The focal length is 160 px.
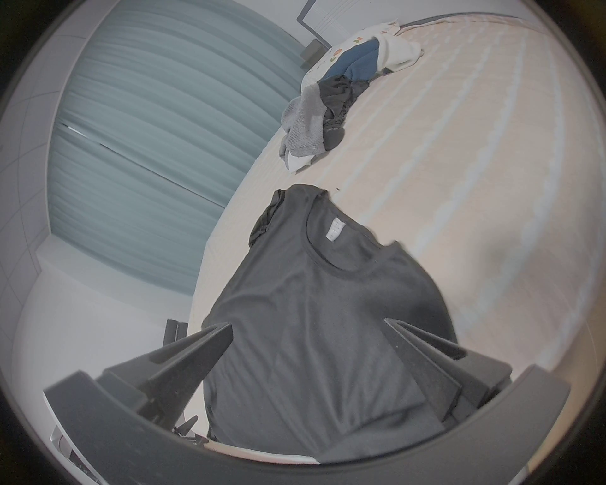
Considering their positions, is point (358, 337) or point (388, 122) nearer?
point (358, 337)

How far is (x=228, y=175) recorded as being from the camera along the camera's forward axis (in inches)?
55.56

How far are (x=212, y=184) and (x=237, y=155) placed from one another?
1.206ft

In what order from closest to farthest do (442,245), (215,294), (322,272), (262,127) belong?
(442,245) → (322,272) → (215,294) → (262,127)

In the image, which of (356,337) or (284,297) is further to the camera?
(284,297)

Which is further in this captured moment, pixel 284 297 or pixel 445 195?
pixel 284 297

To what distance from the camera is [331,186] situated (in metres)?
0.276

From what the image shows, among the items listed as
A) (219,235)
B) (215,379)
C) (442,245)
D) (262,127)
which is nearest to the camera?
(442,245)

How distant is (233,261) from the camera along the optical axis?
0.520m

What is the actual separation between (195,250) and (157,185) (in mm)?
863

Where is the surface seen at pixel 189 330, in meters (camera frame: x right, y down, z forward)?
(-0.653, 0.504, 0.758)

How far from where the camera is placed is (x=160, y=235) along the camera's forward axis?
1497 mm

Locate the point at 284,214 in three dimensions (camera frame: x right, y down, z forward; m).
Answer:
(-0.037, -0.057, 0.333)

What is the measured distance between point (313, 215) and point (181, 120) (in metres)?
1.606

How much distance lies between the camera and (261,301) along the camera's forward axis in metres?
0.290

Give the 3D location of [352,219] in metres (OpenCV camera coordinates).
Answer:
(0.066, -0.030, 0.210)

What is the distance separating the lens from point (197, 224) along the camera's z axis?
5.193 feet

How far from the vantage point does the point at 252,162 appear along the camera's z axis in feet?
4.613

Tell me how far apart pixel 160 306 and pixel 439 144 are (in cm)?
286.9

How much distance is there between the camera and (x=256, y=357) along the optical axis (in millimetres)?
236

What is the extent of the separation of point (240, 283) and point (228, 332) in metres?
0.326

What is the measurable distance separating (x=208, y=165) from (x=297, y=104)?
1341 mm

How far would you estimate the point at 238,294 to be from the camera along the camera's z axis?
376 millimetres
